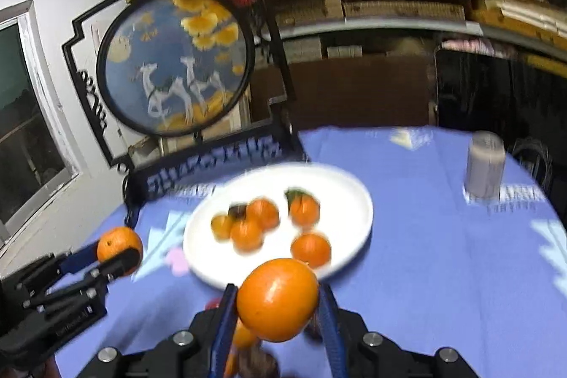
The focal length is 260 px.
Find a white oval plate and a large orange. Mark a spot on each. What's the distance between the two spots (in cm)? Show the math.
White oval plate: pixel (345, 221), depth ~ 33.5 cm
Large orange: pixel (277, 297), depth ~ 10.2 cm
Offset in the image plane ~ 9.6 cm
Depth offset = 33.5 - 10.2 = 23.3 cm
Straight-line distance = sqrt(offset in the image plane**2 + depth offset**2) = sqrt(9.6**2 + 23.3**2) = 25.2 cm
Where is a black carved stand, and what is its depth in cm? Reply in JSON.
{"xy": [263, 141], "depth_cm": 50.6}
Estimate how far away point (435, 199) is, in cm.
33.8
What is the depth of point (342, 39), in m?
0.921
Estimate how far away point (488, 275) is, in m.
0.216
